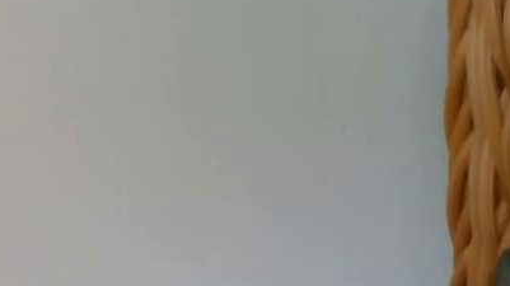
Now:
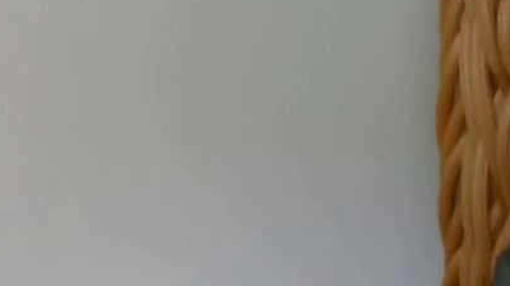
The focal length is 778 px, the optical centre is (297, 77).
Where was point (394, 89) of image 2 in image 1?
[278, 193]
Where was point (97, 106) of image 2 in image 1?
[5, 238]
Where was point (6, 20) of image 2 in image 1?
out of view
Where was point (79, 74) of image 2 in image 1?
out of view
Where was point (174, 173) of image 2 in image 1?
out of view
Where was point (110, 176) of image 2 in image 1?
out of view
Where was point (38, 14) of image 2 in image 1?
out of view
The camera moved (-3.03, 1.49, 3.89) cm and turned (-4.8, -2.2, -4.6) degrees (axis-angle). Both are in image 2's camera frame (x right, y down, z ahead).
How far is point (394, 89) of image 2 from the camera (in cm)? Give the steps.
Match in image 1: (278, 193)
Lens distortion: small
Without the rotation = (278, 193) rotated by (4.8, 2.2, 4.6) degrees = (301, 126)
Shift in x = 301 - 394 = -93 px
Pixels from centre = 301 - 297 = 4 px
Depth = (focal length · move right - pixels from centre · move ahead) / shift = (778 · (-3.03) - 4 · 3.89) / (-93) = (-2357.34 - 15.56) / (-93) = -2372.9 / (-93) = 25.5 cm
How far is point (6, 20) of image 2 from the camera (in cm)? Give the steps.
Match in image 1: out of view, so can't triangulate
Depth by eye ≈ 20.8 cm
